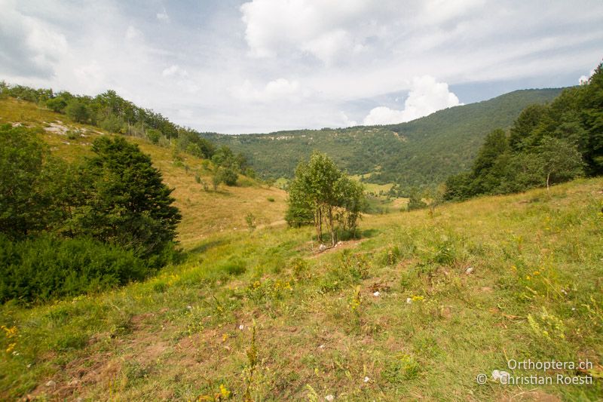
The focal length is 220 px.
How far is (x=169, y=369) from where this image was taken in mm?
3848

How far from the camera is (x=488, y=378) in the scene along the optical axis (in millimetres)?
2764

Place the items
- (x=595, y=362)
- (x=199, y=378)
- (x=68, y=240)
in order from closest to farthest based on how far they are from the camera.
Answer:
(x=595, y=362), (x=199, y=378), (x=68, y=240)

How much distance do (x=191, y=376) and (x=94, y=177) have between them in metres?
17.5

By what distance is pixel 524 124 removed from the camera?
134 ft

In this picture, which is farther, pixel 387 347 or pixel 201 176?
pixel 201 176

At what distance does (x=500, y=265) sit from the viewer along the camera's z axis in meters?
5.30

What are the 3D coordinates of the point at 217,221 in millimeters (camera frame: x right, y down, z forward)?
(-12939, 3133, 34562)

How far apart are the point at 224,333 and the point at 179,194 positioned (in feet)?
140

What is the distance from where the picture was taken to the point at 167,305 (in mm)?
6430

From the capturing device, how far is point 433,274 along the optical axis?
18.8 ft

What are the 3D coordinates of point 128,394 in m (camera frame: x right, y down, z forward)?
(-2.55, 2.84, 3.30)

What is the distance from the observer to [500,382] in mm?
2676

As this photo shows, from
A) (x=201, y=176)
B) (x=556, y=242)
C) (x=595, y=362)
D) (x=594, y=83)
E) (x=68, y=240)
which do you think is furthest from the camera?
(x=201, y=176)

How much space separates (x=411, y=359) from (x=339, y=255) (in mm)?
5905

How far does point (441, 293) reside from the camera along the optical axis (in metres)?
4.81

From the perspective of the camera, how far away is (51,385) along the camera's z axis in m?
3.54

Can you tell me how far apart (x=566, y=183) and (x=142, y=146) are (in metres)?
77.4

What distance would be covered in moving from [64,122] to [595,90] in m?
98.6

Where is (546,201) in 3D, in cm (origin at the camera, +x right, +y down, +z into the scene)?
(1413, 0, 1293)

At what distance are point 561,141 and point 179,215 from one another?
35030 mm

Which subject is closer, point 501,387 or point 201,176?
point 501,387
